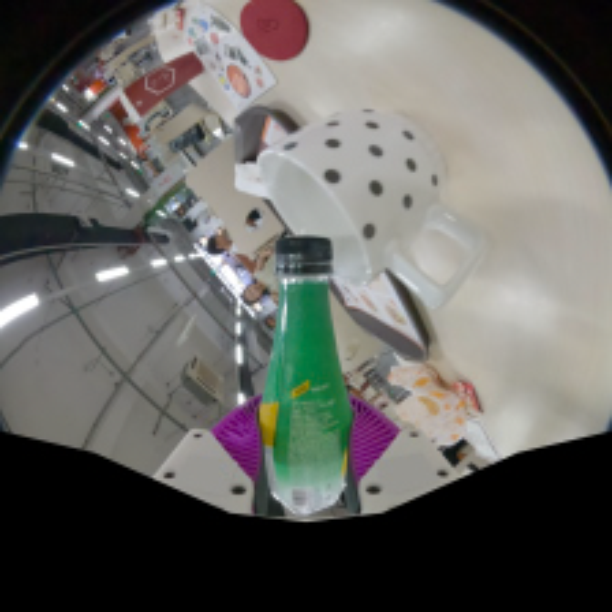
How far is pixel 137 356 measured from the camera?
349.9cm

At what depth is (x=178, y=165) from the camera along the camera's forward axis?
4.78 m

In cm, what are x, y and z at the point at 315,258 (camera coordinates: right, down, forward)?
(0.4, -2.1, 10.6)

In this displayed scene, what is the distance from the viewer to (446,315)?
8.44 inches

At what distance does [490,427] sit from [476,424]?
0.05 meters

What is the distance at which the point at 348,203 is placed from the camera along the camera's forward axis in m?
0.08

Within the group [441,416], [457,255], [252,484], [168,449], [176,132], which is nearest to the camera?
[252,484]

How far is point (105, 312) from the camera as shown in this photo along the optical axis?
3179 millimetres

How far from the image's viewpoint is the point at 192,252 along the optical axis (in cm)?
680.1

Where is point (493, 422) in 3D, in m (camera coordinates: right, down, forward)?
(0.273, 0.173, 0.232)

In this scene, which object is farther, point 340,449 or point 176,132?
point 176,132

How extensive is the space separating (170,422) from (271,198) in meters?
4.62

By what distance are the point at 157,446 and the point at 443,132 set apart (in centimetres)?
437.8

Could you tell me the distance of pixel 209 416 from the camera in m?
4.28

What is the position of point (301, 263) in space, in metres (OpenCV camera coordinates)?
(-0.003, -0.018, 0.106)

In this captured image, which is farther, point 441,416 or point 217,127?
point 217,127

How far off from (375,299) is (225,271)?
709.7 centimetres

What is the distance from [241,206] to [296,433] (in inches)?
24.63

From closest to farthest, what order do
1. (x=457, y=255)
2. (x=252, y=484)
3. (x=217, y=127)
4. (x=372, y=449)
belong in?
(x=252, y=484) < (x=372, y=449) < (x=457, y=255) < (x=217, y=127)

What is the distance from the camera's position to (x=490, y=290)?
133mm

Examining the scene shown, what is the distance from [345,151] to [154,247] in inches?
312.39

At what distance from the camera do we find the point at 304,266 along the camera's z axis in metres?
0.11
